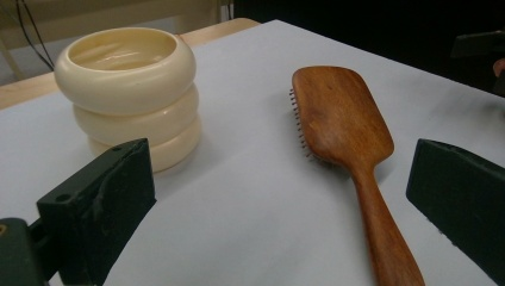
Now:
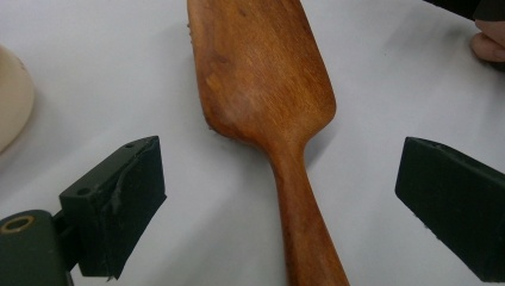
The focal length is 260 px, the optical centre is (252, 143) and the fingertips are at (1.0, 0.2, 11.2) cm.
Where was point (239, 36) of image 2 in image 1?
[329, 100]
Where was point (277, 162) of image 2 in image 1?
[356, 174]
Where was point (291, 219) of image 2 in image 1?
[368, 208]
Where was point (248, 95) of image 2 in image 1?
[337, 134]
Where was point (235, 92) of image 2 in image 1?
[328, 131]
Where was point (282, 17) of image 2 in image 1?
[355, 90]
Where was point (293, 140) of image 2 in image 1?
[367, 162]
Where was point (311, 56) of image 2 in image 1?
[375, 114]
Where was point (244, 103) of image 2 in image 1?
[334, 138]
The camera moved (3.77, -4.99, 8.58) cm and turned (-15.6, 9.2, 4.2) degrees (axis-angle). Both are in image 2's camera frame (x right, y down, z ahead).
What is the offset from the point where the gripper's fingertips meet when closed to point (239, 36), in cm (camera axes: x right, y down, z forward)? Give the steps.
Same point in image 1: (329, 100)
Lens distortion: small
Without the rotation = (329, 100) rotated by (15.6, -9.2, -4.2) degrees = (284, 20)
Disparity in x = 284 - 239 = 45 px
Pixels from centre = 284 - 252 = 32 px
Depth = (focal length · move right - pixels from centre · move ahead) / disparity = (260 · 3.77 - 32 · 8.58) / 45 = (980.2 - 274.56) / 45 = 705.64 / 45 = 15.7 cm
Right of the camera = (x - centre x) · depth / focal length = (239 - 252) · 15.7 / 260 = -0.8 cm
Down from the camera = (y - centre y) · depth / focal length = (36 - 143) · 15.7 / 260 = -6.5 cm
From the fingertips = (right, down, depth) - fingertips = (-0.8, -6.5, 15.7) - (1.0, 0.2, 11.2) = (-1.8, -6.7, 4.5) cm
Between the fingers? no
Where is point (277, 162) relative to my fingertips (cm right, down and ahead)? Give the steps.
Same point in image 1: (356, 174)
Lens distortion: small
Without the rotation = (356, 174) rotated by (15.6, -9.2, -4.2) degrees = (310, 97)
Disparity in y = 97 - 162 = -65 px
Pixels from centre = 97 - 143 = -46 px
Depth = (focal length · move down - pixels from centre · move ahead) / disparity = (260 · (-4.99) - (-46) · 8.58) / (-65) = (-1297.4 - (-394.68)) / (-65) = -902.72 / (-65) = 13.9 cm
Right of the camera = (x - centre x) · depth / focal length = (277 - 252) · 13.9 / 260 = 1.3 cm
Down from the camera = (y - centre y) · depth / focal length = (162 - 143) · 13.9 / 260 = 1.0 cm
From the fingertips = (right, down, depth) - fingertips = (1.3, 1.0, 13.9) - (1.0, 0.2, 11.2) = (0.3, 0.8, 2.7) cm
Between the fingers? no
